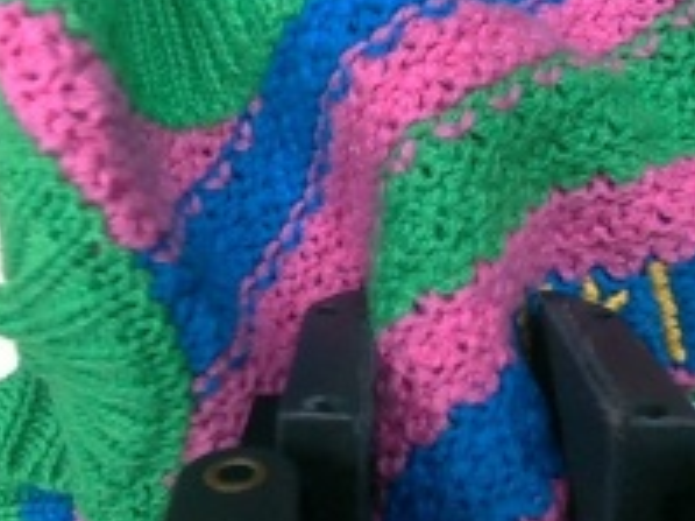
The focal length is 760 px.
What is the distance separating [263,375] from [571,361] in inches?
1.41

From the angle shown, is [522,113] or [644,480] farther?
[522,113]

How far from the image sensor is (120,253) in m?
0.088

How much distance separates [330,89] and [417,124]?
12 mm

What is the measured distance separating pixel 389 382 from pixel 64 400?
0.131ft

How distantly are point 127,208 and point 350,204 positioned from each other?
0.026 meters

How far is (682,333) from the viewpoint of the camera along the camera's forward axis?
0.092 meters

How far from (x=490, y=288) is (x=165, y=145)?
1.75 inches

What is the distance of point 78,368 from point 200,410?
15mm

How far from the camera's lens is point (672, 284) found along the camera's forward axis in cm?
9.2

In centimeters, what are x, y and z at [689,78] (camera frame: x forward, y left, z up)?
(9.2, -4.2, 2.2)

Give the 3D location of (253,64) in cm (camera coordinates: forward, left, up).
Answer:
(9.6, 1.2, 2.4)

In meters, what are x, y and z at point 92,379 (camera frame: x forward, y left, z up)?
(0.090, 0.030, -0.014)

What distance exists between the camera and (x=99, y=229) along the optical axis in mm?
87

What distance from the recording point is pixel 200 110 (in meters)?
0.098

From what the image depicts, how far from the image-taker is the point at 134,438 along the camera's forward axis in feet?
0.294

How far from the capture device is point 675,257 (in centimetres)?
9.2

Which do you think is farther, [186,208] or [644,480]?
[186,208]

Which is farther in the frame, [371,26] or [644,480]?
[371,26]

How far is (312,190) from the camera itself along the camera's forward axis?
0.309 feet

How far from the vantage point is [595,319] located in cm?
8.6
